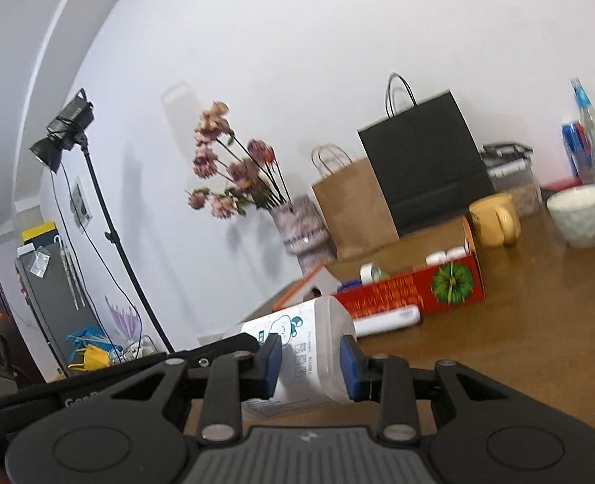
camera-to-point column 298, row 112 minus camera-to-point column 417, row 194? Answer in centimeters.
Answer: 20.5
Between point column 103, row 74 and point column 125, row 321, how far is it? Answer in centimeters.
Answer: 170.4
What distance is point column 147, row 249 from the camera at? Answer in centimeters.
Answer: 152.1
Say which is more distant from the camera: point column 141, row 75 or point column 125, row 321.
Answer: point column 125, row 321
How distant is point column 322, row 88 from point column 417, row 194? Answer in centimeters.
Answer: 42.0
